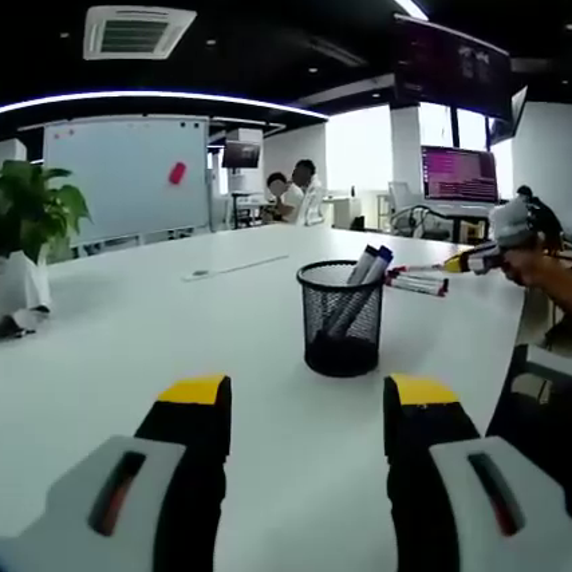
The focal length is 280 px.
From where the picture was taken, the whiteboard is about 44.3in away.
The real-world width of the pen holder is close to 2.9in.
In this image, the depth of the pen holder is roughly 9.8in.
